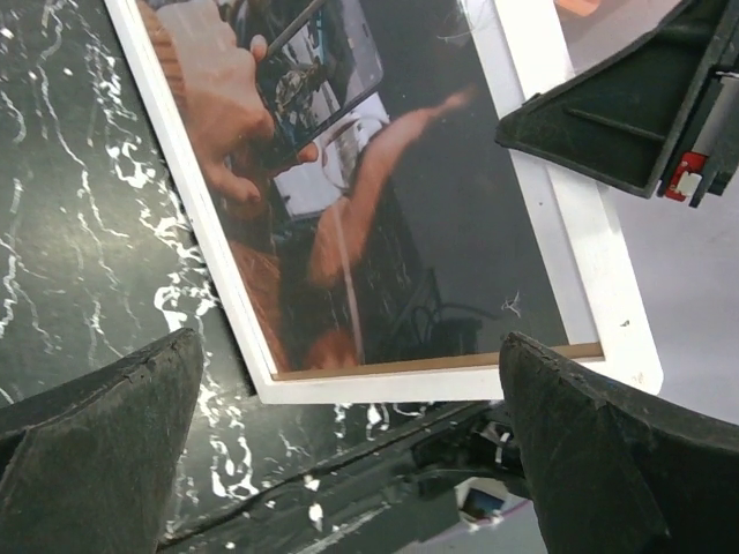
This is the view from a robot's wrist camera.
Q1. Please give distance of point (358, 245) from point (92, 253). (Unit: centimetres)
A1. 23

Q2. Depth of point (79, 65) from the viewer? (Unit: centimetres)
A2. 42

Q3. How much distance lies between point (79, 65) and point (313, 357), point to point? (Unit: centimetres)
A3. 32

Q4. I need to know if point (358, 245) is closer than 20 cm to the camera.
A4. no

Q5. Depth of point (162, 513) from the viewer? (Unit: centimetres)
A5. 12

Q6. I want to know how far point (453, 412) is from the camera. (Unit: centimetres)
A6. 62

